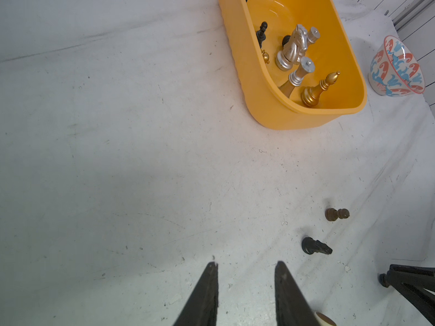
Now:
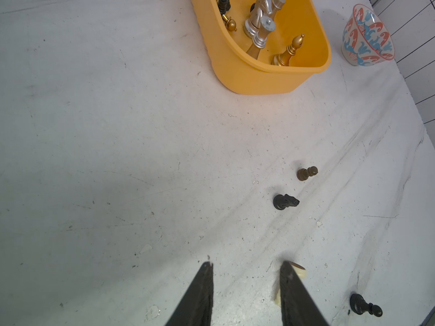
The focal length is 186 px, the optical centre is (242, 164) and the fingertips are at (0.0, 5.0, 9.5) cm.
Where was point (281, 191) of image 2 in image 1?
[310, 233]
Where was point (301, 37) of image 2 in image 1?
[337, 74]
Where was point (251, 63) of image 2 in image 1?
[288, 105]
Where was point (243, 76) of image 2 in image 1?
[276, 113]
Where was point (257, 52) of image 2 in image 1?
[292, 89]
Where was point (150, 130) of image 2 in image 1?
[184, 168]
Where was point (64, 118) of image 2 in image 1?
[103, 157]
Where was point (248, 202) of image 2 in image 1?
[277, 245]
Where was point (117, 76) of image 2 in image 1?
[155, 111]
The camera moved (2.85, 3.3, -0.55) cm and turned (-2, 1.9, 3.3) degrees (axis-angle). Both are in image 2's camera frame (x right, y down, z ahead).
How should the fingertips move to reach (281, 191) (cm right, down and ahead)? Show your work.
Match in image 1: (310, 233)
Lens distortion: small, but non-square pixels can throw off triangulation
Depth ≈ 23.4 cm
Right of the camera ≈ 4.9 cm
Down from the camera ≈ 3.1 cm
From the fingertips = (right, down, depth) − fingertips = (4.9, 3.1, 23.4) − (0.0, 5.0, 9.5) = (4.9, -1.9, 13.9) cm
Between the fingers? no
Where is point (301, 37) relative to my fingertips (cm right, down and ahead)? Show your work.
Match in image 1: (337, 74)
Lens distortion: small, but non-square pixels can throw off triangulation
Depth ≈ 24.3 cm
Right of the camera ≈ 7.8 cm
Down from the camera ≈ -15.7 cm
From the fingertips = (right, down, depth) − fingertips = (7.8, -15.7, 24.3) − (0.0, 5.0, 9.5) = (7.8, -20.7, 14.8) cm
Between the fingers? no
